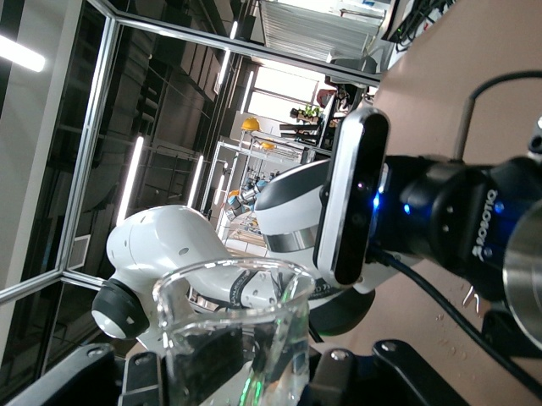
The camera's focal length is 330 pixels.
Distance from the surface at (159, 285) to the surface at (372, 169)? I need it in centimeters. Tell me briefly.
About 11.6 centimeters, straight-line.
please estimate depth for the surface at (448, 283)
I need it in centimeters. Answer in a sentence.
It's 48.3 centimeters away.
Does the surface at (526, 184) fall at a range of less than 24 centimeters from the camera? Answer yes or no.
Yes.
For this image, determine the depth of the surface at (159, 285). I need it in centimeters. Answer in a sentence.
That's 11.6 centimeters.
